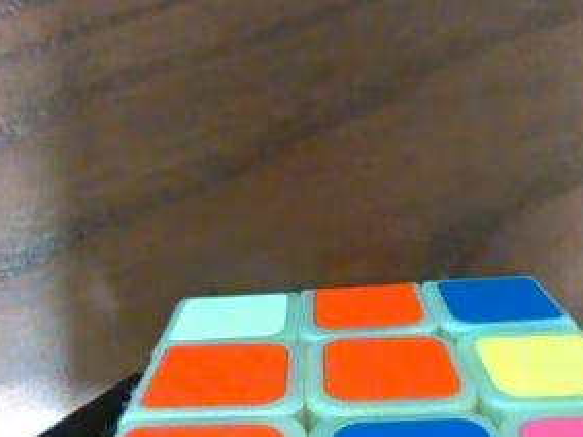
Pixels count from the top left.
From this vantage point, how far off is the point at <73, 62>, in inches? Somewhere near 3.9 in.
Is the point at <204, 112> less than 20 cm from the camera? yes
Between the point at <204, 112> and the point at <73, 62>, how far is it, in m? approx 0.020 m
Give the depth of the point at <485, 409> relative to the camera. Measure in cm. That's 6.6 cm.
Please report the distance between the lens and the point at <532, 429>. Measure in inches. Roughly 2.4 in.
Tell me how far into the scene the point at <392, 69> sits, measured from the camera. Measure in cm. It's 9.7 cm away.
